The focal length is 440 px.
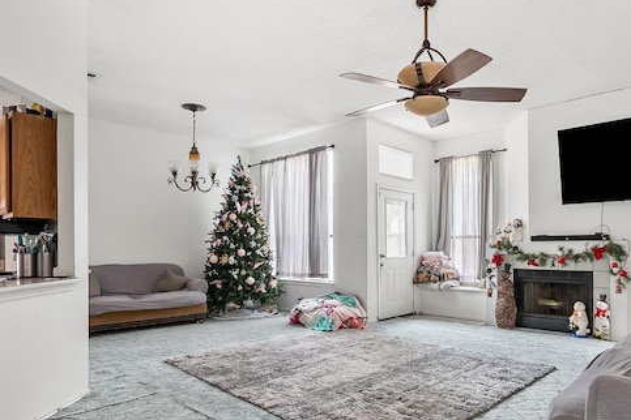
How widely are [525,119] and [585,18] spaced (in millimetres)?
2516

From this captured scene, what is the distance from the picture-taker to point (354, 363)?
4.06 m

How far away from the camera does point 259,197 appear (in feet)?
27.0

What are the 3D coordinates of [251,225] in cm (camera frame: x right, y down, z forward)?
(-101, 25, 716)

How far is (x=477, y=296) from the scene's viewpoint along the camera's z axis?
6.33m

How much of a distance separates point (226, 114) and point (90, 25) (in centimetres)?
259

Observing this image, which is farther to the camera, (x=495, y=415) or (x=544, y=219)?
(x=544, y=219)

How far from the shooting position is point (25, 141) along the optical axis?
3.37 meters

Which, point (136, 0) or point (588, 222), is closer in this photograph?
point (136, 0)

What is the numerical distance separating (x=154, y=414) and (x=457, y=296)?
4855 mm

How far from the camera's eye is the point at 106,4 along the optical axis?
3.58m

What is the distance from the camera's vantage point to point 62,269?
331 centimetres

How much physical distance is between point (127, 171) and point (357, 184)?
11.6 feet

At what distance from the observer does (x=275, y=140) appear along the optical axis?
310 inches

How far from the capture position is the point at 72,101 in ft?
10.9

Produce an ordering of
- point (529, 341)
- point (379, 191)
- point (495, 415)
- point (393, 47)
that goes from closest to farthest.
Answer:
point (495, 415), point (393, 47), point (529, 341), point (379, 191)

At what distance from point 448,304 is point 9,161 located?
5720mm

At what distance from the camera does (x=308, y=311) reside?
19.8 ft

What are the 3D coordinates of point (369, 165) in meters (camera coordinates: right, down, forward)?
(0.80, -0.66, 6.38)

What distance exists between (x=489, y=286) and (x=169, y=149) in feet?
18.1

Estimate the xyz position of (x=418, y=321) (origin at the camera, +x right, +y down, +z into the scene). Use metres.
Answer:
(1.55, 1.67, 6.35)

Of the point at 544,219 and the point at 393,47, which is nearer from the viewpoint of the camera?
the point at 393,47

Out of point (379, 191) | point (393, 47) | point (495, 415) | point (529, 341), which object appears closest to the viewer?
point (495, 415)
